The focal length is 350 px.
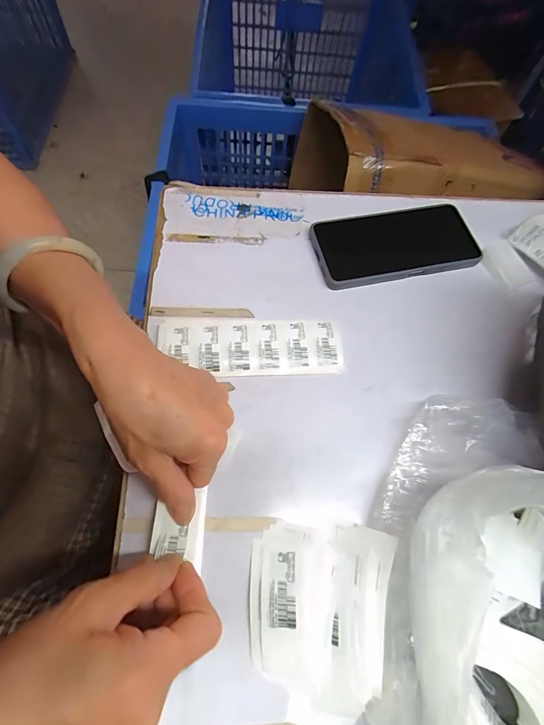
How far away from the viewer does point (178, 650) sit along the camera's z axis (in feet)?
0.543

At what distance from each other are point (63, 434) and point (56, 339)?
0.300 feet

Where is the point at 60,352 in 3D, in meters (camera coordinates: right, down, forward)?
(-0.206, -0.010, 0.341)

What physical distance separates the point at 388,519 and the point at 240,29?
1.737 metres

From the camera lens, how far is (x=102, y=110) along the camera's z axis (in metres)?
1.401

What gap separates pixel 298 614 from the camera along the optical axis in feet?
0.736

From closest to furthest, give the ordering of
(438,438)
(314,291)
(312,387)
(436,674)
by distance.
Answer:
1. (436,674)
2. (438,438)
3. (312,387)
4. (314,291)

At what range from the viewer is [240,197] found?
0.371 m

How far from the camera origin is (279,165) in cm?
97.7

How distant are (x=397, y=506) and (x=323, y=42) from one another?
1708 millimetres

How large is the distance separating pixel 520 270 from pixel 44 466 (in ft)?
1.639

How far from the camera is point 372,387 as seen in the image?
0.303 metres

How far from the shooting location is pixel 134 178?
53.03 inches

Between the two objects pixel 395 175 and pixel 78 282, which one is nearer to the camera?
pixel 78 282

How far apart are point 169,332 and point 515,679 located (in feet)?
1.052

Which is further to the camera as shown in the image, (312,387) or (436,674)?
(312,387)

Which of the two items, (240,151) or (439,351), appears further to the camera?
(240,151)

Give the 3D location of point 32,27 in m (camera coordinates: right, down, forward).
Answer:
(-0.935, -1.309, 1.369)

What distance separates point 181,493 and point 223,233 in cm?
25.2

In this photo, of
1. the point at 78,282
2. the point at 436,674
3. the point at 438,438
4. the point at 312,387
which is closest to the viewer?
the point at 436,674

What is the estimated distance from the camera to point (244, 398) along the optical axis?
0.295 metres

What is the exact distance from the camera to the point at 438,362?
1.061 feet

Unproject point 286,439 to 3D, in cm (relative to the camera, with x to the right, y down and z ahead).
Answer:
(1.2, 6.3, 28.7)
